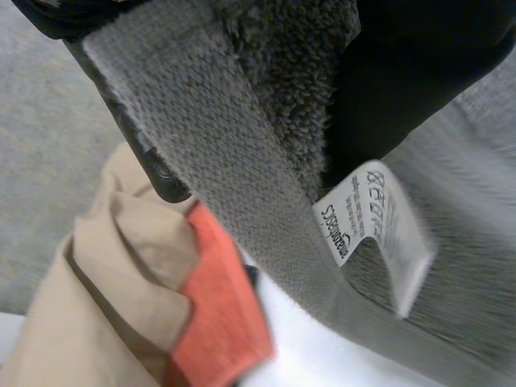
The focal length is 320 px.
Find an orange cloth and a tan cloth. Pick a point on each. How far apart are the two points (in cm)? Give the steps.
Orange cloth: pixel (224, 340), depth ≈ 26.0 cm
Tan cloth: pixel (83, 336), depth ≈ 22.1 cm
Difference across the image ≈ 9.7 cm
Depth difference = 26.0 - 22.1 = 3.9 cm
Straight-line distance = √(difference across the image² + depth difference²) = √(9.7² + 3.9²) = 10.5 cm
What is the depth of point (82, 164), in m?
0.60
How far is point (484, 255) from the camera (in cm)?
19.5
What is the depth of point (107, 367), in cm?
21.3
